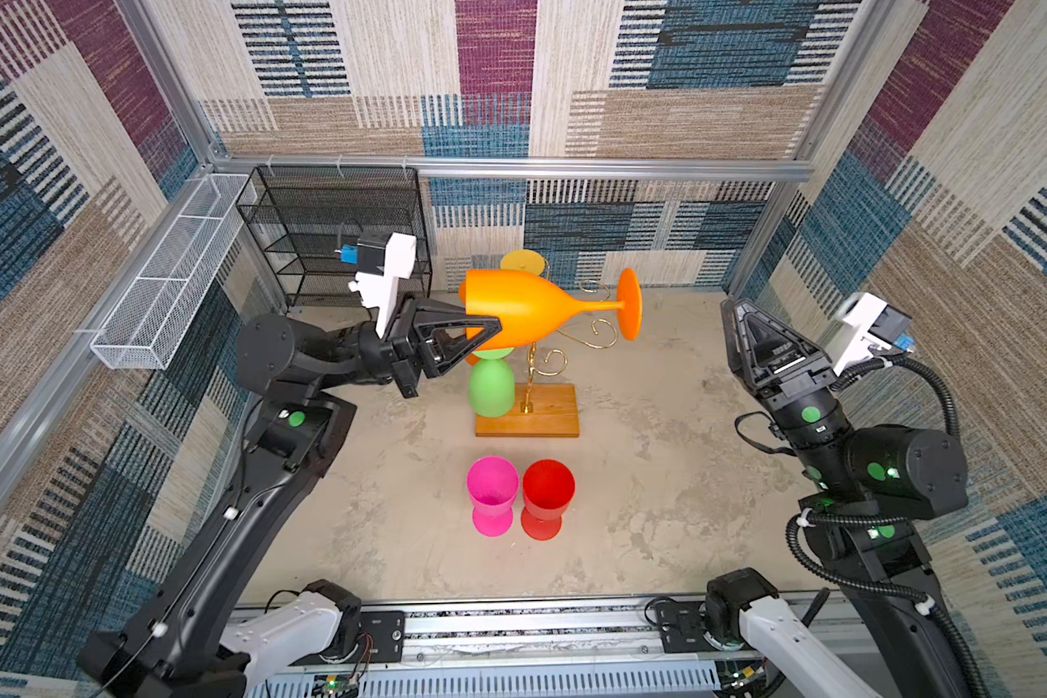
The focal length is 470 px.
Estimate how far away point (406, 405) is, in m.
1.026
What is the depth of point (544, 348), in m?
1.129
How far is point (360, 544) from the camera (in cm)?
84.7
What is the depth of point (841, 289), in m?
0.894
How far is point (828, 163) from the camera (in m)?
0.918
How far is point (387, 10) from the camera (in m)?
0.763
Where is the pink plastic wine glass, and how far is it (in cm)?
(493, 482), 81.6 cm
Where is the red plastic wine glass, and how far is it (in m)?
(548, 485), 0.780 m
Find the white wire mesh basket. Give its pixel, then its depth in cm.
(144, 330), 71.3 cm
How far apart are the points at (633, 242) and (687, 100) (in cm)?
34.9
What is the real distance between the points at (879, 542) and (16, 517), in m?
0.933
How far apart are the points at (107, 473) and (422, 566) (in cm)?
50.4
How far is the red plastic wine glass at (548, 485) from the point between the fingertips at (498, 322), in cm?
42.7
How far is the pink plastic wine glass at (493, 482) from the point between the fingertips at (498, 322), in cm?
45.1
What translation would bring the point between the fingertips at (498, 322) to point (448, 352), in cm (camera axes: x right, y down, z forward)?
-5.0, 2.9, 1.6
